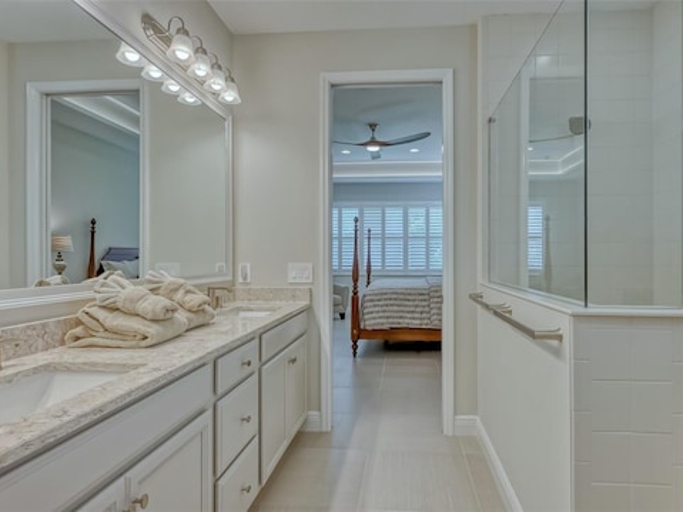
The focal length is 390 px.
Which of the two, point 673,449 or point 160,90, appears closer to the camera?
point 673,449

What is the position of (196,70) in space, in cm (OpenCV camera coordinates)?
(-74, -96, 211)

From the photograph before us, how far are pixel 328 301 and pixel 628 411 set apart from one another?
1746 mm

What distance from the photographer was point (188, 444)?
119 centimetres

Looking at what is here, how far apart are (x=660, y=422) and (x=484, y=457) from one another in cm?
128

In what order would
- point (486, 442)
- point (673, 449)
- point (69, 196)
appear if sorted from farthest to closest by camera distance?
point (486, 442)
point (69, 196)
point (673, 449)

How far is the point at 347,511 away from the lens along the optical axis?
1.72 metres

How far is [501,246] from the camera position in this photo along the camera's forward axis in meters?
2.17

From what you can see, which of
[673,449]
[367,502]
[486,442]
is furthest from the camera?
[486,442]

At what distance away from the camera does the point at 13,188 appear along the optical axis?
49.5 inches

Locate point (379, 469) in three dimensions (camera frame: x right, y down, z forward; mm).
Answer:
(207, 1106, 2031)

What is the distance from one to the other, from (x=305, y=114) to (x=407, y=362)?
2.68m

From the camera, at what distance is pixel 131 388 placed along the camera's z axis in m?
0.93

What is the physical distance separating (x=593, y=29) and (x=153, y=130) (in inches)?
75.6

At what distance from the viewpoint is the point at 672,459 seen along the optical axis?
3.32 ft

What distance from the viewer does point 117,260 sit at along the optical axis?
1.71 metres

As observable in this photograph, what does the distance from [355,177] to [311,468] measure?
5728mm

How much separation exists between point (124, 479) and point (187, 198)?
5.09ft

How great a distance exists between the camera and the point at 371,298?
4498mm

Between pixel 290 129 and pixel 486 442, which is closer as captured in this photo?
pixel 486 442

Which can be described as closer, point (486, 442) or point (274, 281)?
point (486, 442)

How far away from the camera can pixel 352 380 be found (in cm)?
354

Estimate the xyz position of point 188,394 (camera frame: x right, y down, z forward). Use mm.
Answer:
(-435, 400, 1185)
